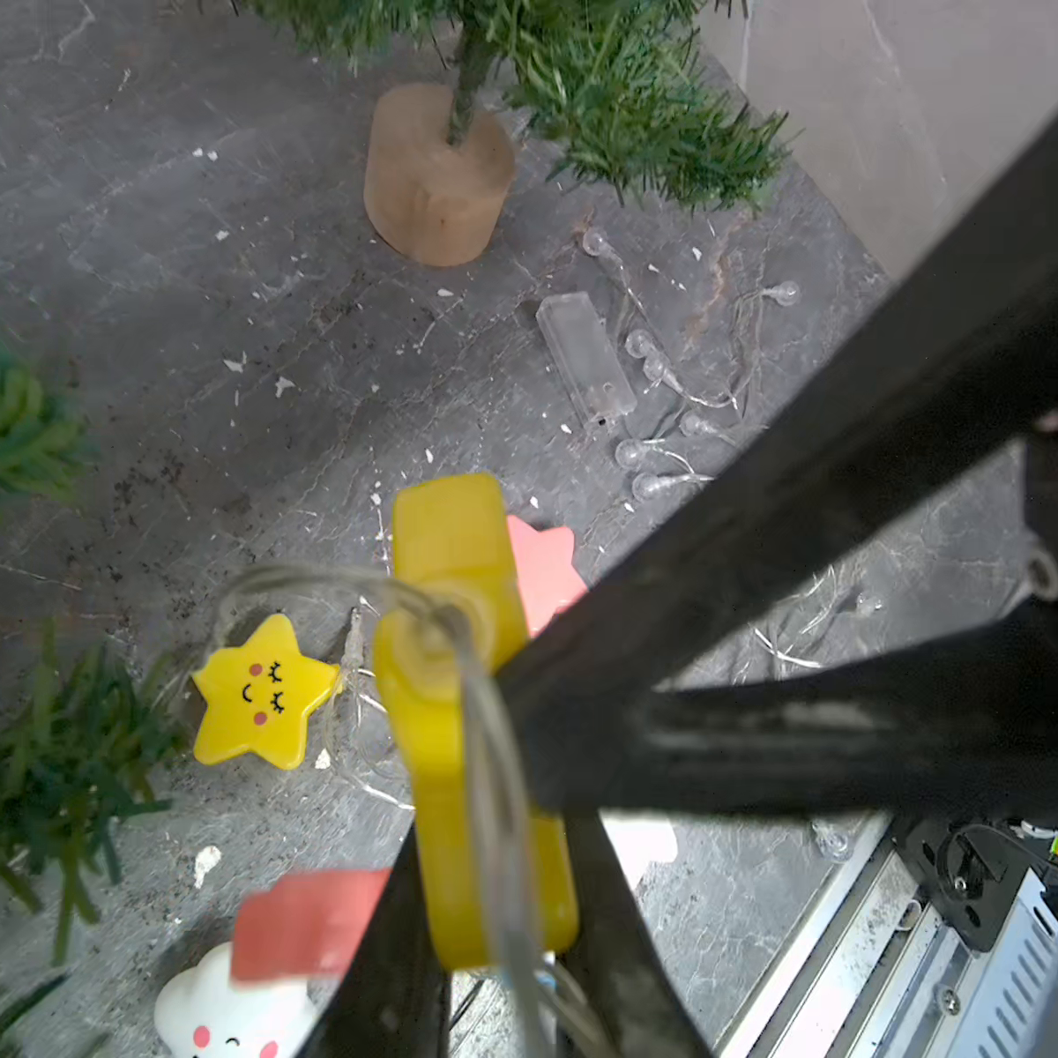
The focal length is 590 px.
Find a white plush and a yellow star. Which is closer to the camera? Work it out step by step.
White plush: pixel (254, 1019), depth ≈ 21.0 cm
Yellow star: pixel (259, 681), depth ≈ 24.5 cm
Depths: 21.0 < 24.5
Closer to the camera: white plush
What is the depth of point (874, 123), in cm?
53.3
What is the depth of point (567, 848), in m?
0.070
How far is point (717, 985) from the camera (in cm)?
27.3
